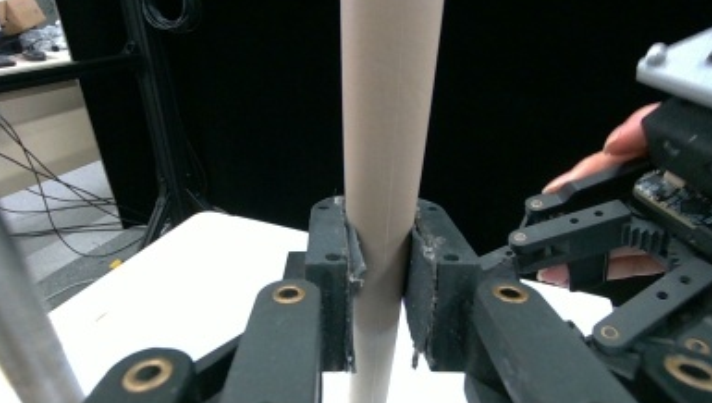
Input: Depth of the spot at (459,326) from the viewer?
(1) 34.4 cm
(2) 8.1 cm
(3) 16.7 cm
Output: 2
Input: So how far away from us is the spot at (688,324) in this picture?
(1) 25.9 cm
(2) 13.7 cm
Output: 2
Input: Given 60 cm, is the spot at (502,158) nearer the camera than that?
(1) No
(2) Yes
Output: 1
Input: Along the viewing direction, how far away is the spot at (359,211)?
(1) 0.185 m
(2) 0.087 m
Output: 2
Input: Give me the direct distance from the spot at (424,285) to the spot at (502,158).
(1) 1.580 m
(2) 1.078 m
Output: 2
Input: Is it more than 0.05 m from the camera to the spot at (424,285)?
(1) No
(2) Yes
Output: 2
